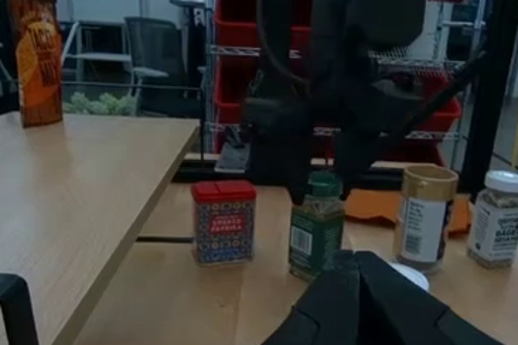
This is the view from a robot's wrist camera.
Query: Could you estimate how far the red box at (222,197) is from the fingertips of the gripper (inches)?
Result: around 15.2 inches
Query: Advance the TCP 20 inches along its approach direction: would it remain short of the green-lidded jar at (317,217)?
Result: no
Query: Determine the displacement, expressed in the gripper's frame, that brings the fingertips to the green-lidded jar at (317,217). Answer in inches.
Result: left by 0.4 inches / down by 4.8 inches / forward by 12.8 inches
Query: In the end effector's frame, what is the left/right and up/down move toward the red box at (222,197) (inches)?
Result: left by 4.3 inches / down by 4.4 inches
